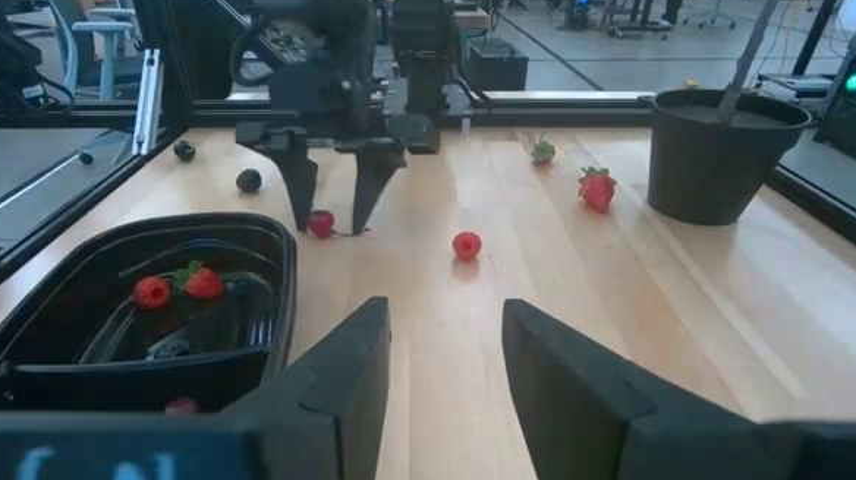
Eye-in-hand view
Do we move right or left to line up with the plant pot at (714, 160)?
right
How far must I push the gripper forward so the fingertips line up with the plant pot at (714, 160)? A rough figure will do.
12 inches
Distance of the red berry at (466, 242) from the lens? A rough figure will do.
15 inches
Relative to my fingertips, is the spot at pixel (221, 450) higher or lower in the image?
lower
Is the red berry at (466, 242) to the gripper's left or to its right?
right
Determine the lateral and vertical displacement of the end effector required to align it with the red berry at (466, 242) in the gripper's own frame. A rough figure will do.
right by 2 inches; down by 3 inches
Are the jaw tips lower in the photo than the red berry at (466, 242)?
yes
